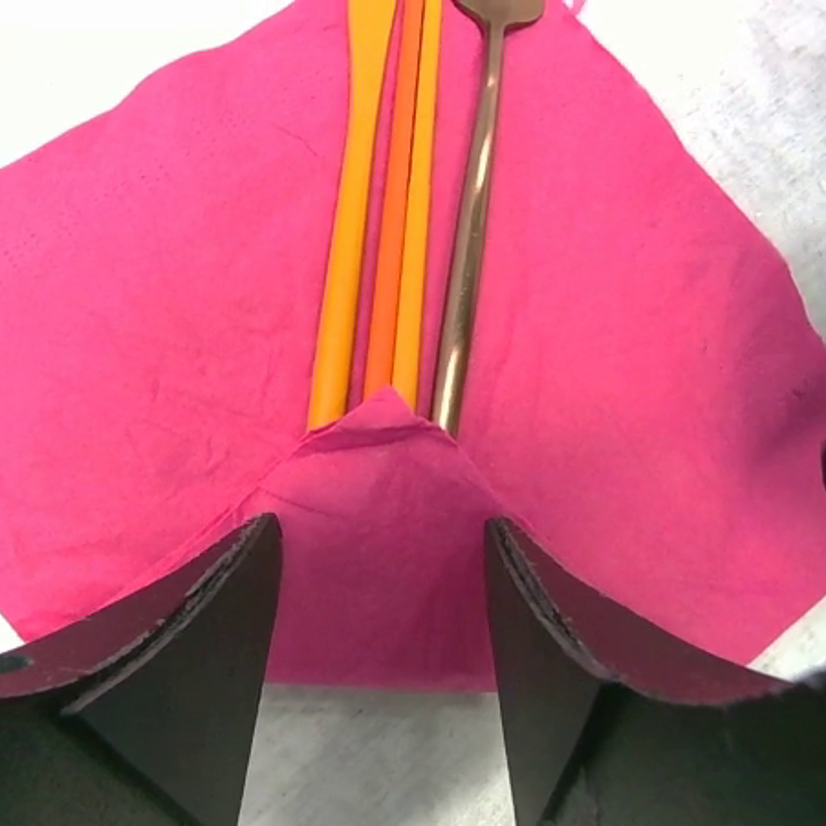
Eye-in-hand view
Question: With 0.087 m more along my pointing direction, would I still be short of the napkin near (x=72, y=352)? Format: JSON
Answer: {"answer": false}

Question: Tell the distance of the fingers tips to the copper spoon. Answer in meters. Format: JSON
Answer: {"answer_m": 0.043}

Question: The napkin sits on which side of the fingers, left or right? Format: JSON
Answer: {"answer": "left"}

